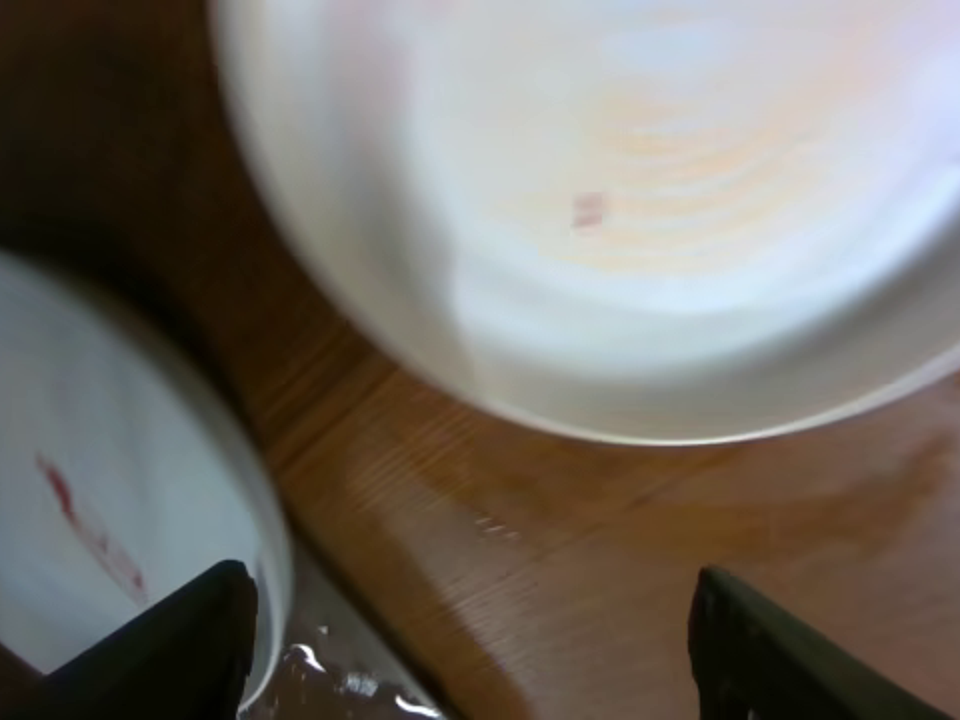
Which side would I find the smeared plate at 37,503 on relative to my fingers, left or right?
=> left
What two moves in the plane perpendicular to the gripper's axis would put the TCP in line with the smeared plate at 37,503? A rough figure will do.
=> 6 in left, 3 in down
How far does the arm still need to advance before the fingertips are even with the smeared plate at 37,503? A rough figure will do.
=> 5 in
